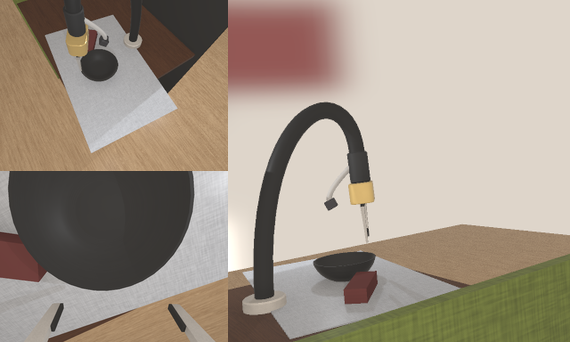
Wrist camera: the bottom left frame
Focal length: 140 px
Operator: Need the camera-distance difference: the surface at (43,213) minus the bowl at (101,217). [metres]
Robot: About -0.023m.
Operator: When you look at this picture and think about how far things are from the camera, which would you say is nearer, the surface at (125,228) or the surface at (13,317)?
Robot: The surface at (125,228).
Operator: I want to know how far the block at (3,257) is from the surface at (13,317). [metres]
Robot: About 0.134m.
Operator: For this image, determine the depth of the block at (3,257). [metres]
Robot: About 0.152m.
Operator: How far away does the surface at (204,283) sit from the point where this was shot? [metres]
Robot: About 0.220m.
